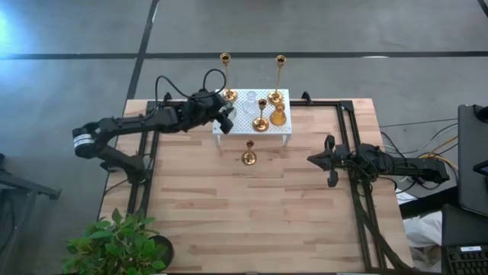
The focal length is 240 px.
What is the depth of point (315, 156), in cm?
89.3
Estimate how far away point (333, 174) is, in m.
0.829
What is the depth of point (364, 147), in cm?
79.8
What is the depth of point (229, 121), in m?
0.849
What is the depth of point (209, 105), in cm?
83.0
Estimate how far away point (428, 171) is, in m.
0.856
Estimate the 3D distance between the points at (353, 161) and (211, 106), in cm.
53.3
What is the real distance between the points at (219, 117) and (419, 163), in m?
0.724
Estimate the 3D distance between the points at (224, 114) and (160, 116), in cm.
22.4
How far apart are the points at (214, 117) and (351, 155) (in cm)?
50.9
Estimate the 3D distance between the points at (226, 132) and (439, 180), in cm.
79.8
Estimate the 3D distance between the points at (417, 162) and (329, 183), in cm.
32.2
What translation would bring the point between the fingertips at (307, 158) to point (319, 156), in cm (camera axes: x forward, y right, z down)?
-1.1, 3.9, -0.9
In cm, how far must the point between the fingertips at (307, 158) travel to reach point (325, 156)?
6.3
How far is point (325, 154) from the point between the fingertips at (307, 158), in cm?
6.6
